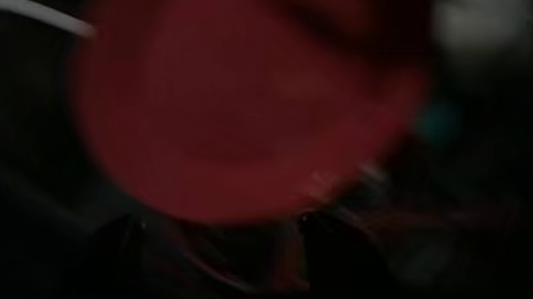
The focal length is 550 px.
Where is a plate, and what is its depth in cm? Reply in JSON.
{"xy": [248, 49], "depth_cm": 31.1}
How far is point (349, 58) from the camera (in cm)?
32.3
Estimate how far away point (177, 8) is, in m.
0.29
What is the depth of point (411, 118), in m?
0.34
